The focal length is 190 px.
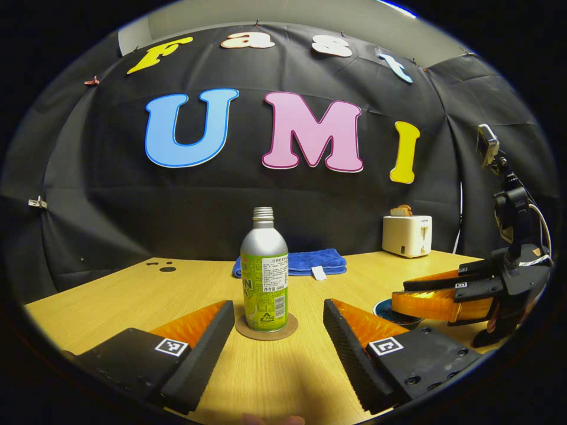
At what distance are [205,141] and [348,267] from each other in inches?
24.41

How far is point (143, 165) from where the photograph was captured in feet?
1.54

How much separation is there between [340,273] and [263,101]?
64.6cm

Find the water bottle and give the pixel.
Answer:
[264,277]

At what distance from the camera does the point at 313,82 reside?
54.4 centimetres

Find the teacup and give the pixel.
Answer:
(395, 317)

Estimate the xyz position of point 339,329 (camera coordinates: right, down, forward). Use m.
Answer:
(0.035, 0.080, 0.090)

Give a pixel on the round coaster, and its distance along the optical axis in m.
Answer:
(246, 332), 0.217 m

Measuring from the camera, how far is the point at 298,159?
1.901ft

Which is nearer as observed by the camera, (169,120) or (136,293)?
(136,293)

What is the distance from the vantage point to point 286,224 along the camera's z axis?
60.8 cm

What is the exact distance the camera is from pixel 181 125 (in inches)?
18.58

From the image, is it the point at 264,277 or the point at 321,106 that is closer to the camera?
the point at 264,277

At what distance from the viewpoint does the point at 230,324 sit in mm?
111

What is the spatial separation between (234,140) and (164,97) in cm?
34.1

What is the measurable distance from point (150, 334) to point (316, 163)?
2.002 feet

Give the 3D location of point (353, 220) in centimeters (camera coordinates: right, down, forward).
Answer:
(25.9, 3.3, 66.6)

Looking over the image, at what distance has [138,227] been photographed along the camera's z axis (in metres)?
0.50

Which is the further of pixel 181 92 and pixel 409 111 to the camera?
pixel 409 111

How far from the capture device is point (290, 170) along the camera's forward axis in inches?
22.92
